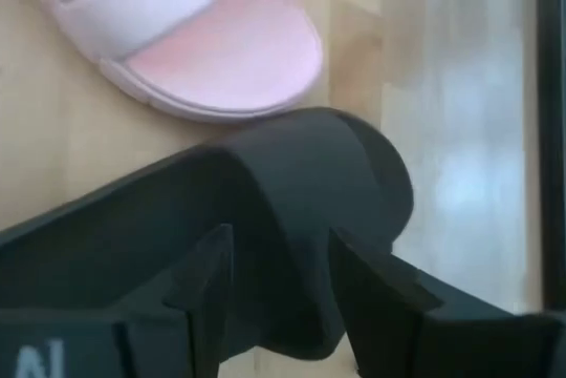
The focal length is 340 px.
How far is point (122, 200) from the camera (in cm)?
12.8
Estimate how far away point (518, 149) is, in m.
0.313
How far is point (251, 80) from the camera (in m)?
0.143
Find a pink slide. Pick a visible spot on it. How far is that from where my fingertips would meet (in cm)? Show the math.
Where the fingertips would meet: at (283, 245), depth ≈ 10.9 cm
Pink slide: at (215, 59), depth ≈ 13.9 cm
Forward = object depth − fingertip depth = 13.9 − 10.9 = 3.0 cm
Right of the fingertips ≈ -2.5 cm
Down from the fingertips ≈ -7.0 cm
Straight-line distance = √(forward² + right² + down²) = √(3.0² + (-2.5)² + (-7.0)²) = 8.0 cm
